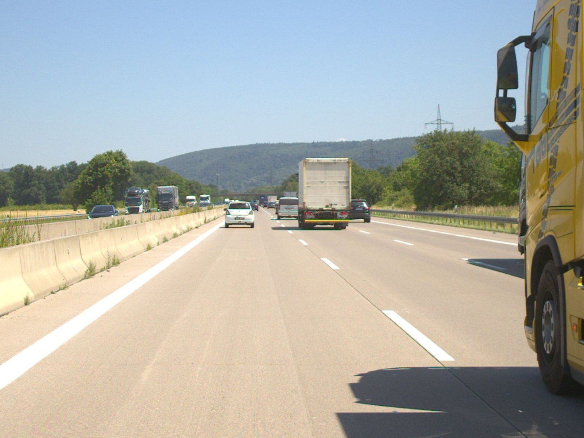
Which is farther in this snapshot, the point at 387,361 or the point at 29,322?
the point at 29,322

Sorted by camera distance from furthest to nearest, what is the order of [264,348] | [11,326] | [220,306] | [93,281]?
[93,281], [220,306], [11,326], [264,348]

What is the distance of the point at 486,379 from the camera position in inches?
467

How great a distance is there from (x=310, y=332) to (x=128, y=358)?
129 inches

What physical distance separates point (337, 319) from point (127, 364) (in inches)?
206

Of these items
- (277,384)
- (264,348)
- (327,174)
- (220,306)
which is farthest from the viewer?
(327,174)

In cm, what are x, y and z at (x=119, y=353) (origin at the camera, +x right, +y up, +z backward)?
(-170, -132, -1366)

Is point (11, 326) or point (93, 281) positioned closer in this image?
point (11, 326)

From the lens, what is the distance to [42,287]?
68.4 ft

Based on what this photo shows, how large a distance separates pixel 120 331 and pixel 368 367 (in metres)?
4.17

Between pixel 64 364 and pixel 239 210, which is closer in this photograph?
pixel 64 364

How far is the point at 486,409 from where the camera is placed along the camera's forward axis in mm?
10112

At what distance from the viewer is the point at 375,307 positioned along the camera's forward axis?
19.6 meters

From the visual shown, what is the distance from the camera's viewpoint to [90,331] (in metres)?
15.8

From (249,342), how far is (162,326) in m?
2.09

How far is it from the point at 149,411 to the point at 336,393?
5.54 feet

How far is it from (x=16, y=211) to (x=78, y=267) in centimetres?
280

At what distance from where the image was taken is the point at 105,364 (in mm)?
12629

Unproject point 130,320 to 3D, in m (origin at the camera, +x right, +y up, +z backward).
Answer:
(-2.02, -1.26, -17.27)

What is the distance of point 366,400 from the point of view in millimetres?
10404

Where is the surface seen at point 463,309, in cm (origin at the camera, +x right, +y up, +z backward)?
(239, -125, -1935)

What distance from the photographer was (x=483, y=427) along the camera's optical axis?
30.7 feet

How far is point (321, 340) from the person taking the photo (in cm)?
1504
